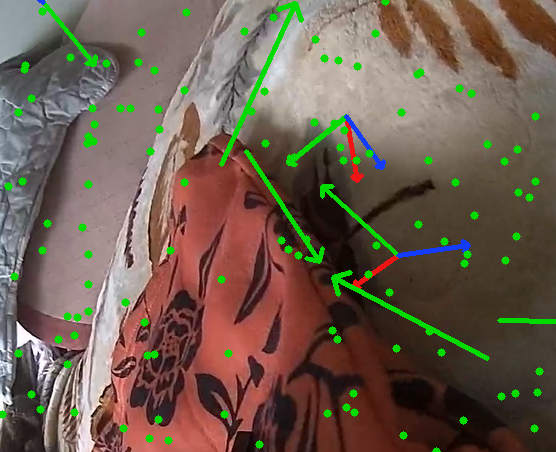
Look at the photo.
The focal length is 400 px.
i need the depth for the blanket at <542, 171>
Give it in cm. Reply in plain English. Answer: 8.3 centimetres.
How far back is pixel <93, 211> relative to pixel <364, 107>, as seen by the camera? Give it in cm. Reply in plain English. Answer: 44.5 centimetres behind.
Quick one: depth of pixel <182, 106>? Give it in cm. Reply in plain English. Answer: About 42.7 centimetres from the camera.
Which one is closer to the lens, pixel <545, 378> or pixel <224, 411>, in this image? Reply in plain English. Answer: Pixel <545, 378>, by the look of it.
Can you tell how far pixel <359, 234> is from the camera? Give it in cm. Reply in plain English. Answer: It's roughly 13.6 centimetres from the lens.
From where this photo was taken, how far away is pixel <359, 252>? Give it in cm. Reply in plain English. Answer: Roughly 13.3 centimetres.
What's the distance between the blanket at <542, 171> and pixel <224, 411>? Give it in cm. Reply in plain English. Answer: I'd say 13.1 centimetres.
